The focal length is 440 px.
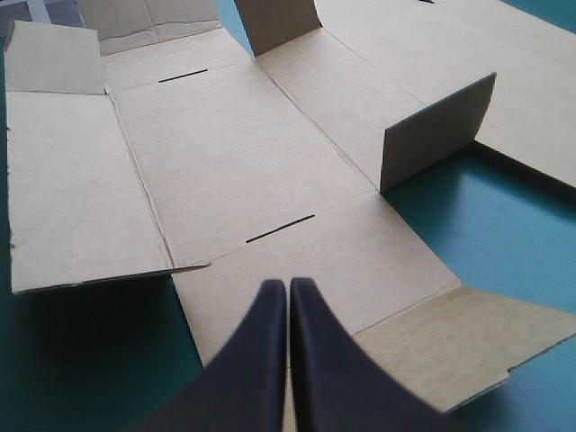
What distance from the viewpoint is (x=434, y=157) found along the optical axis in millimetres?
379

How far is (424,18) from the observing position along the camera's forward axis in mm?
610

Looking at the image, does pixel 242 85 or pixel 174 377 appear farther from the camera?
pixel 242 85

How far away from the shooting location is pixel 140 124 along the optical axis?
46.7cm

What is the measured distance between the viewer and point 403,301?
0.306m

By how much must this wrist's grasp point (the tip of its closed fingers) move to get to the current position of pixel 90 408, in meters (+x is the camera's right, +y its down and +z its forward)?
(-0.116, 0.095, 0.146)

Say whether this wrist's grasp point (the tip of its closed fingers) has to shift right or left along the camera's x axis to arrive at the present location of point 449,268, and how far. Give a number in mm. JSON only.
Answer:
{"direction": "right", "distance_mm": 117}

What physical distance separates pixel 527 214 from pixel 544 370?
0.131 m

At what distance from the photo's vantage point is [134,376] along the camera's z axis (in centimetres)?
27.8

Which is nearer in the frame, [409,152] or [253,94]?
[409,152]

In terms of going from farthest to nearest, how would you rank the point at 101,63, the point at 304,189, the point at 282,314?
the point at 101,63 → the point at 304,189 → the point at 282,314

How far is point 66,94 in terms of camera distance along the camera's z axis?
0.482m

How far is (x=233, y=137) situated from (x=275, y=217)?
0.389 feet

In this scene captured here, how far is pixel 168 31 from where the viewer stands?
24.31 inches

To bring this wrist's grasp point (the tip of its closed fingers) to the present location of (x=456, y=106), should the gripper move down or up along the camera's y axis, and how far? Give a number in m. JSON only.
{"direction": "up", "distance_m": 0.096}

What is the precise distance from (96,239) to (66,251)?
0.023m

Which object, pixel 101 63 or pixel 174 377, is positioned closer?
pixel 174 377

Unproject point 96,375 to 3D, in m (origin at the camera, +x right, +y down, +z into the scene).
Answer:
(-0.116, 0.113, 0.279)

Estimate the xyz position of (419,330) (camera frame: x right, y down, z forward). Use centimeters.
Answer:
(8.0, 8.1, 26.6)

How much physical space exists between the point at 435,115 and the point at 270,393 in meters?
0.290

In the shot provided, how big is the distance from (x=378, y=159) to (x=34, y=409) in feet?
1.045

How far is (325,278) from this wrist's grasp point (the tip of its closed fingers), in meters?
0.206

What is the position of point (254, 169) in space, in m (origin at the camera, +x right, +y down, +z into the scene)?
(-0.028, -0.022, 0.409)

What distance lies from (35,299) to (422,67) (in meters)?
0.450

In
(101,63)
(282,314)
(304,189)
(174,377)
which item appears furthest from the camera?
(101,63)

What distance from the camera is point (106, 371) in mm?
281

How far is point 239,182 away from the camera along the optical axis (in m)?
0.398
